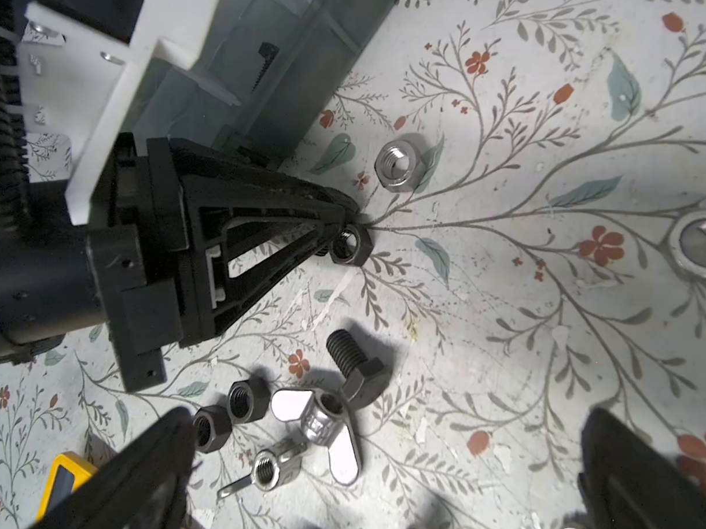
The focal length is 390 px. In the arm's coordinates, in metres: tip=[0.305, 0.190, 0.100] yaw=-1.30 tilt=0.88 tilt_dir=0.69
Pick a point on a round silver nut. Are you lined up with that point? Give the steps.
Round silver nut: pixel (399, 166)
Spot straight below the gripper: (477, 388)
Error right in the image ≈ -0.033 m
Error up in the image ≈ 0.105 m
Image right, in the arm's axes = (cos(yaw), sin(yaw)) = (cos(-1.30), sin(-1.30)) = (0.267, -0.964)
Image up, in the arm's axes = (-sin(yaw), cos(yaw)) = (0.964, 0.267)
Move = error right · image right + error up · image up = -0.033 · (0.267, -0.964) + 0.105 · (0.964, 0.267) = (0.092, 0.060) m
Target = tip + move = (0.305, 0.190) + (0.092, 0.060) = (0.397, 0.250) m
Length of the move = √(0.092² + 0.060²) = 0.110 m
Lined up (within 0.02 m)? 0.110 ≥ 0.02, so no
